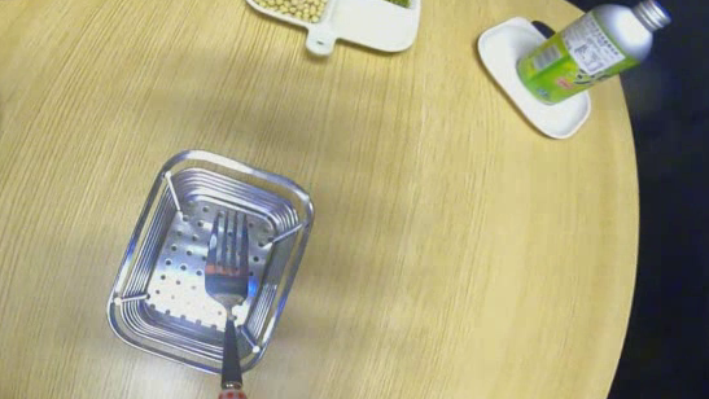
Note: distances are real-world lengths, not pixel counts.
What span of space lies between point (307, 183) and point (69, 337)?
8.50 inches

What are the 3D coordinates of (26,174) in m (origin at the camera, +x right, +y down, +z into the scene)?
(-0.235, -0.032, 0.245)

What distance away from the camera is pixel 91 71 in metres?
0.281

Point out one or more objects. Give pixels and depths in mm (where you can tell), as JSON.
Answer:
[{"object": "round wooden table", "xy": [433, 271], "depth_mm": 326}, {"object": "fork", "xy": [230, 323]}, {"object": "cutlery holder", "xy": [183, 250], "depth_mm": 257}]

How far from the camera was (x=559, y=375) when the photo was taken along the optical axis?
35.1 centimetres

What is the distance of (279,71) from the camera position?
1.069 feet

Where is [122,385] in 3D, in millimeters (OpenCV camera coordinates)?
(-155, 146, 233)

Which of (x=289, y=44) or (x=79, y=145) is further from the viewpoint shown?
(x=289, y=44)

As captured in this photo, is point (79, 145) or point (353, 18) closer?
point (79, 145)

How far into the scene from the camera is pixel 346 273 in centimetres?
30.3

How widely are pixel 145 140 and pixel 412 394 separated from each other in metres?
0.302

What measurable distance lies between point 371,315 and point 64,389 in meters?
0.236

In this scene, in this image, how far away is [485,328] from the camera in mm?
331

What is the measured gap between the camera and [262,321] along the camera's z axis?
269 millimetres

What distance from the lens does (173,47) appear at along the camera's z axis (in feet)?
1.003

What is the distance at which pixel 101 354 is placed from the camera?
234 mm

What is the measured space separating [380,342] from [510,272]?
0.449 ft
